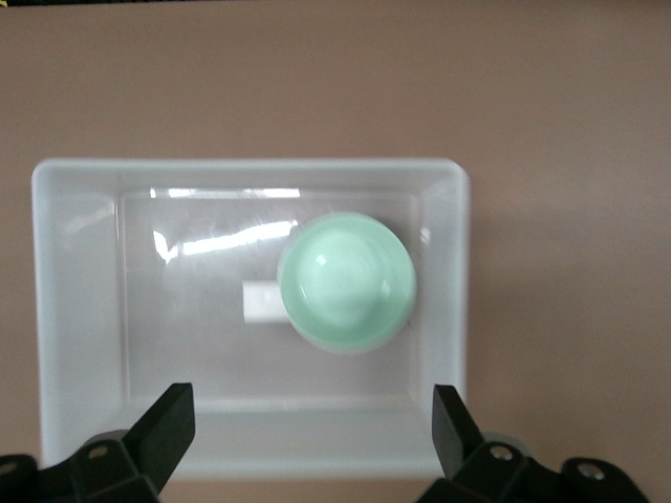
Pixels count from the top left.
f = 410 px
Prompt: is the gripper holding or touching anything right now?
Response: No, the black fingers are open with nothing between their tips.

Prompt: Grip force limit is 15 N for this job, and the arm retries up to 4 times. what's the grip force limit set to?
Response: 15 N

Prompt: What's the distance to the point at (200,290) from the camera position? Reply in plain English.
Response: Relative to the camera, the point at (200,290) sits at a depth of 39.8 cm.

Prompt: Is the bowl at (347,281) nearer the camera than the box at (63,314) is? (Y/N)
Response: N

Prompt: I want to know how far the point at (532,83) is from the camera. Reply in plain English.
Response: The depth at the point at (532,83) is 39.6 cm.

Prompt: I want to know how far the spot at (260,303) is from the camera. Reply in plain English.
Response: From where the picture was taken, the spot at (260,303) is about 40.1 cm away.

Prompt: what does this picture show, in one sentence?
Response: An overhead view of a pale green bowl in a translucent white bin on a brown surface, with black gripper fingers at the bottom edge.

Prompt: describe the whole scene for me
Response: A translucent white plastic bin sits on a plain brown surface, with a round mint-green bowl inside it, right of center. Two black gripper fingers reach in from the bottom corners of the view. Bright light reflections show on the bin.

